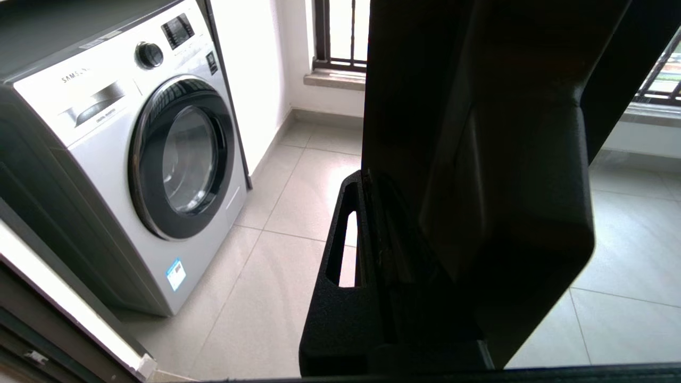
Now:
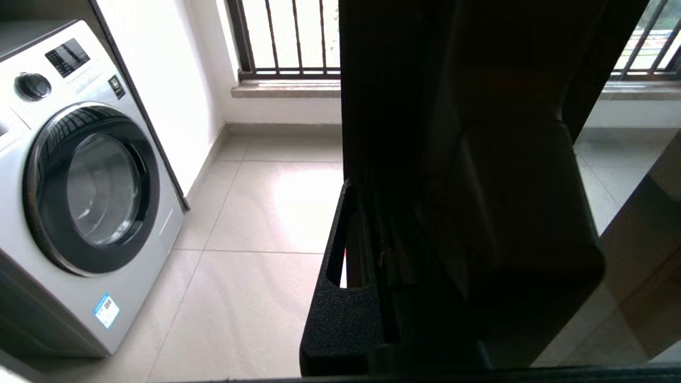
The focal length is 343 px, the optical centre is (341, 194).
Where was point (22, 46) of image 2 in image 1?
[143, 16]
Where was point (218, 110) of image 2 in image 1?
[288, 96]
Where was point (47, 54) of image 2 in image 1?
[162, 26]
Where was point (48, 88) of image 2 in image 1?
[161, 58]
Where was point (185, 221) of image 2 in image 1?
[247, 200]
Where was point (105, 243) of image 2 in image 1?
[183, 211]
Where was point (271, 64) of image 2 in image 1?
[346, 55]
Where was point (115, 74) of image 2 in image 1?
[211, 51]
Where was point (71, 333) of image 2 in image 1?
[144, 290]
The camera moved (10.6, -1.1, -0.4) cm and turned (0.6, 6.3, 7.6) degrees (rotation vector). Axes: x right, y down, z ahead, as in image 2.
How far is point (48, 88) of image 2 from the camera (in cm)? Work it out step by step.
In image 1: (161, 58)
Lens distortion: small
With the camera's turn undone = (161, 58) rotated by (-0.6, -6.3, -7.6) degrees = (93, 82)
Disparity in x = 93 - 48 = 45 px
Pixels from centre = 93 - 341 = -248 px
Depth = (focal length * move right - pixels from centre * move ahead) / disparity = (343 * 10.6 - (-248) * (-0.4)) / 45 = (3635.8 - 99.2) / 45 = 3536.6 / 45 = 78.6 cm
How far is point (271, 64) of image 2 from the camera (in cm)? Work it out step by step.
In image 1: (346, 55)
Lens distortion: small
With the camera's turn undone = (346, 55) rotated by (-0.6, -6.3, -7.6) degrees = (290, 61)
Disparity in x = 290 - 271 = 19 px
Pixels from centre = 290 - 341 = -51 px
Depth = (focal length * move right - pixels from centre * move ahead) / disparity = (343 * 10.6 - (-51) * (-0.4)) / 19 = (3635.8 - 20.4) / 19 = 3615.4 / 19 = 190.3 cm
